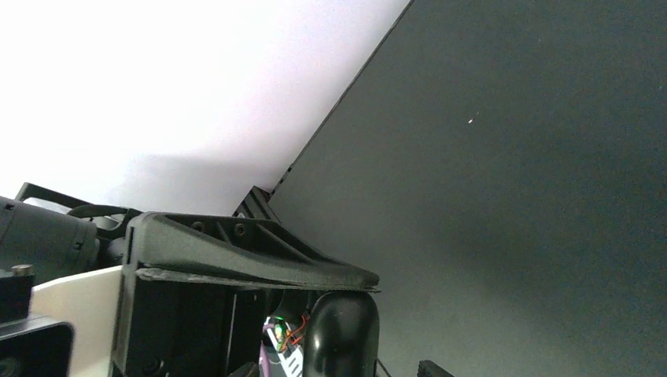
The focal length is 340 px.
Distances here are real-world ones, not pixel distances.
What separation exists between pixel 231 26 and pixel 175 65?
11.6 centimetres

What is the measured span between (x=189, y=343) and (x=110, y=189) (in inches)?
22.00

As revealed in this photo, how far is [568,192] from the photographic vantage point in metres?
0.344

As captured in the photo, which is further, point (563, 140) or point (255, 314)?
point (563, 140)

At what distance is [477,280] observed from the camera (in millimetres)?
370

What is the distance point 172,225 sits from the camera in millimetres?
134

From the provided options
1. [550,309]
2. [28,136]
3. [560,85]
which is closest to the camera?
[550,309]

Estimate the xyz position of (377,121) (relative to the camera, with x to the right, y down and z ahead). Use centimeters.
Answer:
(8.0, -11.6, 57.5)

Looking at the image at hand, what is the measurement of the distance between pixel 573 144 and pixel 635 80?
84 millimetres

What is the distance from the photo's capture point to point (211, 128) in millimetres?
642

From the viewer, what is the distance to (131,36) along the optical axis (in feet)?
1.688

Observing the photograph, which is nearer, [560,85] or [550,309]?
[550,309]

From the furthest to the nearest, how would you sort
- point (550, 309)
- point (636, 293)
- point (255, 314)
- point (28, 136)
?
point (28, 136), point (550, 309), point (636, 293), point (255, 314)

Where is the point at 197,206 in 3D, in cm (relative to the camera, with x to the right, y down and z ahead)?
(-27.4, 3.6, 70.3)

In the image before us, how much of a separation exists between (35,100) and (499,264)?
25.98 inches

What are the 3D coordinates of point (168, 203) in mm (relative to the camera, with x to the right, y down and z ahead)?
(-317, 26, 668)

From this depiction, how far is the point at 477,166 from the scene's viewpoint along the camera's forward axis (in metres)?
0.421

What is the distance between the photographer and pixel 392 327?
412mm

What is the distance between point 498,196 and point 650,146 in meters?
0.138

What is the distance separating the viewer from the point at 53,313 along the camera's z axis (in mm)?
134

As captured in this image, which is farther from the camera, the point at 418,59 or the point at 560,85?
the point at 418,59

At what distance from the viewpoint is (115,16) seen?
19.42 inches
